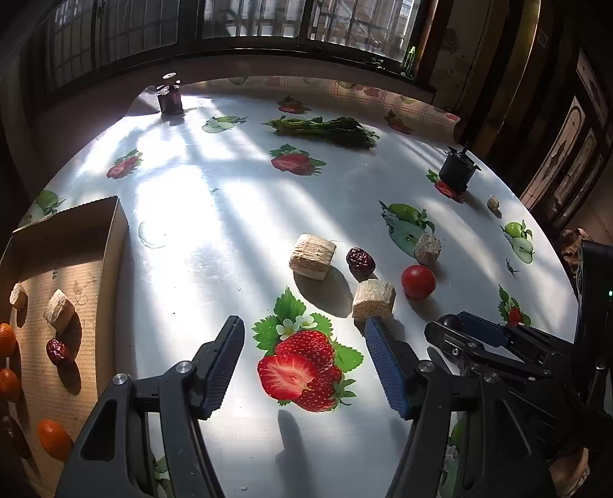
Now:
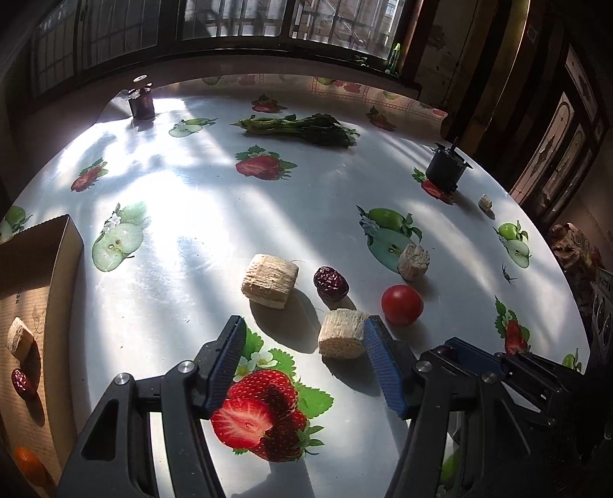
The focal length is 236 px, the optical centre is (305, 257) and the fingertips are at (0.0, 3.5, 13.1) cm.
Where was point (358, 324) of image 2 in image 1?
[385, 291]
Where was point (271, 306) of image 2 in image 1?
[313, 277]
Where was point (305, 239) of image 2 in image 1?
[338, 226]
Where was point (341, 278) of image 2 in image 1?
[369, 257]
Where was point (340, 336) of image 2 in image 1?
[371, 299]
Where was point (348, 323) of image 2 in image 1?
[377, 290]
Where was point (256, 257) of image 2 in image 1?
[302, 236]
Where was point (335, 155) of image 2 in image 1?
[358, 155]
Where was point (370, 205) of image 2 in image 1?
[390, 201]
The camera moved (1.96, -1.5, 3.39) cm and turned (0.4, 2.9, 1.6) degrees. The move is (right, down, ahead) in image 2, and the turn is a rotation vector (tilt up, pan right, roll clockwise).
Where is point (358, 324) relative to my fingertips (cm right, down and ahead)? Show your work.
In image 1: (385, 291)
Lens distortion: small
With the camera's turn undone = (385, 291) rotated by (-0.4, -2.9, -1.6) degrees = (373, 290)
Disparity in y = 290 - 324 = -34 px
Pixels from centre = 290 - 257 = 33 px
Depth = (focal length × move down - pixels from centre × move ahead) / disparity = (236 × (-1.5) - 33 × 3.39) / (-34) = (-354 - 111.87) / (-34) = -465.87 / (-34) = 13.7 cm
Right of the camera ≈ 3.2 cm
Down from the camera ≈ 4.1 cm
From the fingertips = (right, down, depth) - fingertips = (3.2, 4.1, 13.7) - (0.0, 3.5, 13.1) = (3.2, 0.6, 0.6) cm
Would the fingertips close on that exact spot? maybe
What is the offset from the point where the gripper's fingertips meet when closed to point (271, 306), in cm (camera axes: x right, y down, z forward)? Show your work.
In image 1: (313, 277)
Lens distortion: small
With the camera's turn undone = (313, 277) rotated by (-0.4, -2.9, -1.6) degrees = (302, 279)
Disparity in x = 302 - 271 = 31 px
Pixels from centre = 302 - 305 = -3 px
Depth = (focal length × move right - pixels from centre × move ahead) / disparity = (236 × 1.96 - (-3) × 3.39) / 31 = (462.56 - (-10.17)) / 31 = 472.73 / 31 = 15.2 cm
Right of the camera = (x - centre x) × depth / focal length = (271 - 305) × 15.2 / 236 = -2.2 cm
Down from the camera = (y - centre y) × depth / focal length = (306 - 257) × 15.2 / 236 = 3.2 cm
From the fingertips = (right, down, depth) - fingertips = (-2.2, 3.2, 15.2) - (0.0, 3.5, 13.1) = (-2.2, -0.3, 2.1) cm
Would the fingertips close on that exact spot? no
